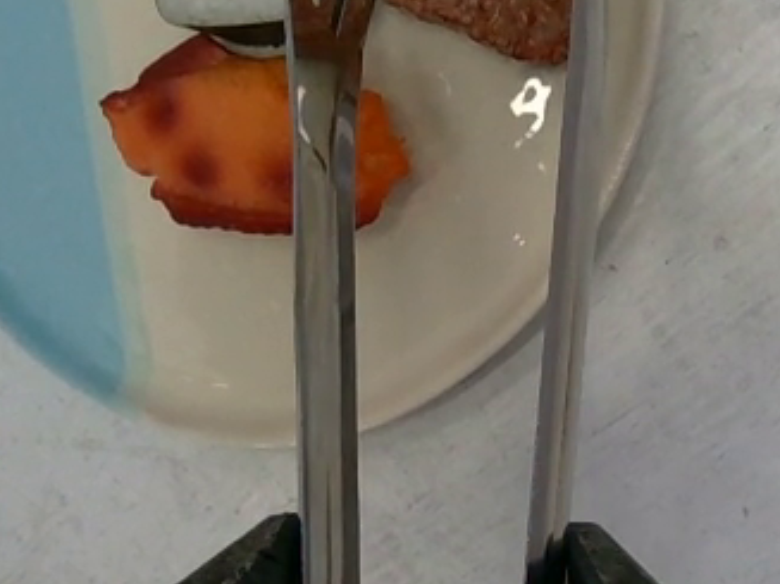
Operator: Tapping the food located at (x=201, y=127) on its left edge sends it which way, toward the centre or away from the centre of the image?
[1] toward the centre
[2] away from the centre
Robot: 1
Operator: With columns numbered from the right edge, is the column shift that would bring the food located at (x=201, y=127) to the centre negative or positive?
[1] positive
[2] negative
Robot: 2
